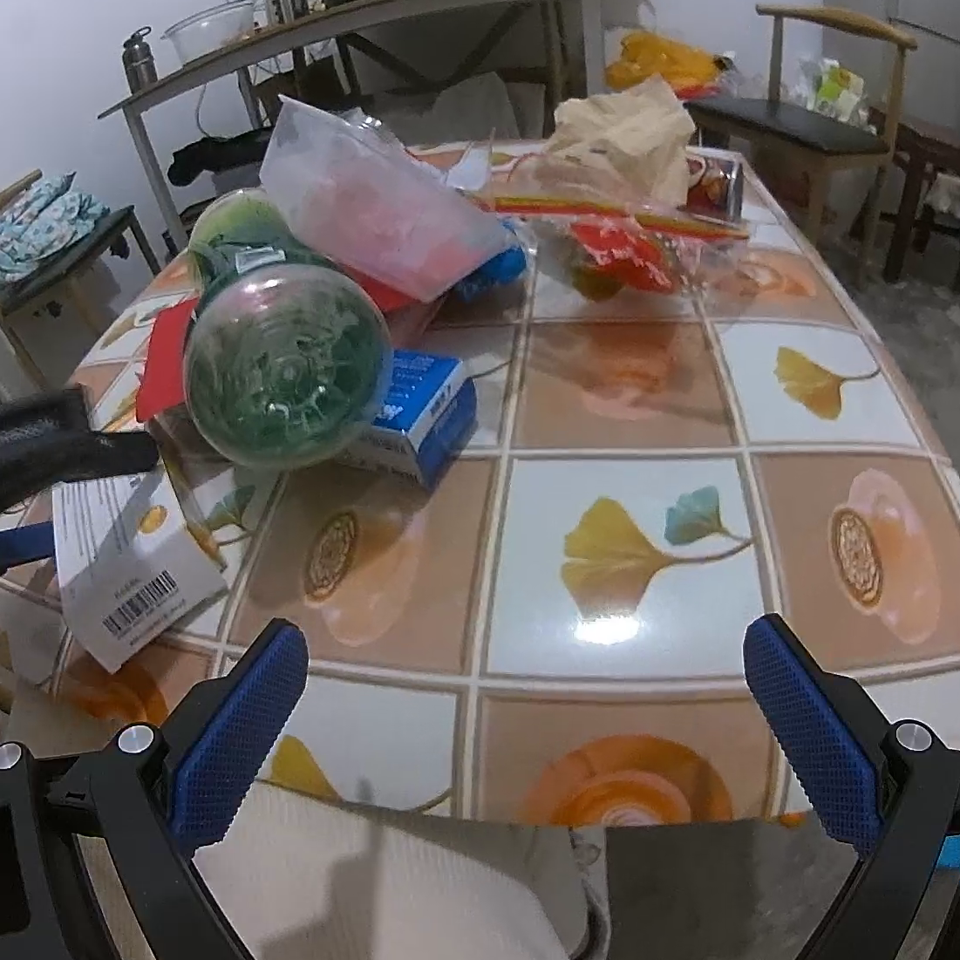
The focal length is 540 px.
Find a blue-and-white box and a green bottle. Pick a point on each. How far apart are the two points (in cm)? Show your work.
Blue-and-white box: at (426, 415), depth ≈ 19.4 cm
Green bottle: at (287, 376), depth ≈ 15.3 cm
Difference across the image ≈ 3.9 cm
Depth difference = 19.4 − 15.3 = 4.1 cm
Straight-line distance = √(difference across the image² + depth difference²) = √(3.9² + 4.1²) = 5.7 cm
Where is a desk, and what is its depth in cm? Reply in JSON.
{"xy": [601, 393], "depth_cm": 23.9}
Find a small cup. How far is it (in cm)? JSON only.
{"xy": [714, 180], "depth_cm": 27.3}
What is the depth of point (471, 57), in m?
1.404
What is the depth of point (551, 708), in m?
0.153
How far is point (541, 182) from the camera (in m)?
0.207
